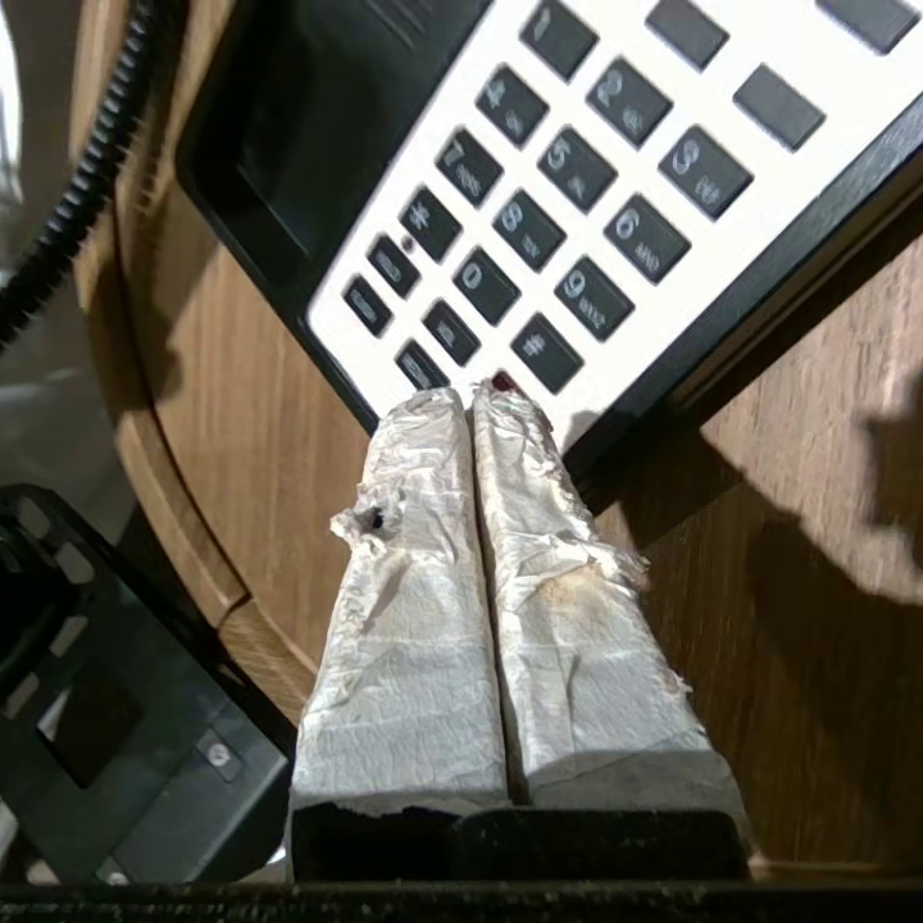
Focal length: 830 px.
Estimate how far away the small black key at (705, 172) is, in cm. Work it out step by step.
Physical size ≈ 1.5 cm
Opposite edges: (676, 145), (734, 199)
Size in pixels = √((734 − 676)² + (199 − 145)²) = 79 px
Distance = focal length × physical size / size in pixels = 830 × 1.5 / 79 = 15.8 cm
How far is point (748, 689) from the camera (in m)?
0.194
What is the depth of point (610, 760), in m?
0.070
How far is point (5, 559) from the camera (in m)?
0.476
